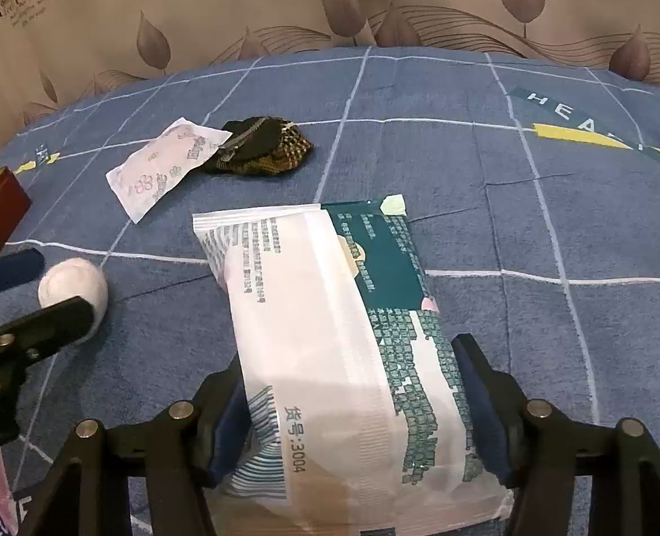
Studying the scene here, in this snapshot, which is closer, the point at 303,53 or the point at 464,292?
the point at 464,292

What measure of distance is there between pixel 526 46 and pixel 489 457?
38.8cm

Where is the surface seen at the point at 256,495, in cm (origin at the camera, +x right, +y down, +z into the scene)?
(-2.0, 5.7, 7.2)

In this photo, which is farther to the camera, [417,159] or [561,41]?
[561,41]

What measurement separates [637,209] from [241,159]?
0.771 ft

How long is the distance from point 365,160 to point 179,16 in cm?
33.8

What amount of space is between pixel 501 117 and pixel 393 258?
0.541 ft

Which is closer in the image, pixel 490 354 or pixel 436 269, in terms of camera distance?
pixel 490 354

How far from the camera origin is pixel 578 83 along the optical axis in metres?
0.229

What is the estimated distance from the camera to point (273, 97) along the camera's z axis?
0.262 m

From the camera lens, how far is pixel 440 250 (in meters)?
0.145

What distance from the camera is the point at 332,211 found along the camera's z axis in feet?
0.411

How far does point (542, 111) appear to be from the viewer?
0.667 ft

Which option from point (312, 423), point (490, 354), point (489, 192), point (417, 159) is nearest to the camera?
point (312, 423)

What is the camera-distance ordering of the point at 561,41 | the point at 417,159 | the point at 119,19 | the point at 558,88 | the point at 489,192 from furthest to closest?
the point at 119,19
the point at 561,41
the point at 558,88
the point at 417,159
the point at 489,192

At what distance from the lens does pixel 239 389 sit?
8.5 cm

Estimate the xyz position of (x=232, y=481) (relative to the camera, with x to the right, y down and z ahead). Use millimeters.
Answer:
(-25, 53, 73)

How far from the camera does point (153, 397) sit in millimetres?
123

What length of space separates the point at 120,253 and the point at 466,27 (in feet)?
1.206

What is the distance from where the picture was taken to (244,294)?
10.0cm

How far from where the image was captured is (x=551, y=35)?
9.82 inches

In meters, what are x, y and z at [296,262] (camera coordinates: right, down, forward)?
(-0.011, -0.002, 0.108)

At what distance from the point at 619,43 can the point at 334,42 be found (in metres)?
0.326
